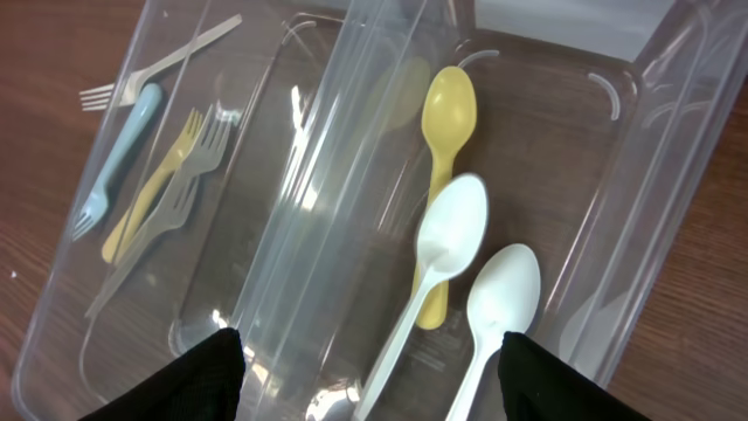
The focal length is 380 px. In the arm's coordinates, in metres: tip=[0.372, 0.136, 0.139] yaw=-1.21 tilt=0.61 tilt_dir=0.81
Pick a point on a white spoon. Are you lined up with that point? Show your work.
White spoon: pixel (456, 218)
Where the gripper would land, going straight down: (438, 294)
Offset right in the picture: about 0.012 m
Offset up in the picture: about 0.045 m
Picture right, in the arm's axes = (cos(yaw), sin(yaw)) = (cos(-1.21), sin(-1.21)) = (0.353, -0.936)
Picture up, in the arm's axes = (-sin(yaw), cos(yaw)) = (0.936, 0.353)
Move = offset right * picture right + offset up * picture up = 0.012 * (0.353, -0.936) + 0.045 * (0.936, 0.353) = (0.046, 0.005) m
New position = tip + move = (0.372, 0.136) + (0.046, 0.005) = (0.418, 0.141) m
Length of the move = sqrt(0.046^2 + 0.005^2) = 0.046 m
Lined up (within 0.02 m)? 0.046 >= 0.02, so no
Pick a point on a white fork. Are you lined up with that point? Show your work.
White fork: pixel (95, 97)
Where the gripper would land, going straight down: (438, 294)
Offset right in the picture: about -0.330 m
Offset up in the picture: about 0.173 m
Picture right, in the arm's axes = (cos(yaw), sin(yaw)) = (cos(-1.21), sin(-1.21)) = (0.353, -0.936)
Picture up, in the arm's axes = (-sin(yaw), cos(yaw)) = (0.936, 0.353)
Move = offset right * picture right + offset up * picture up = -0.330 * (0.353, -0.936) + 0.173 * (0.936, 0.353) = (0.045, 0.370) m
New position = tip + move = (0.372, 0.136) + (0.045, 0.370) = (0.417, 0.506) m
Length of the move = sqrt(0.045^2 + 0.370^2) = 0.373 m
Lined up (within 0.02 m)? 0.373 >= 0.02, so no
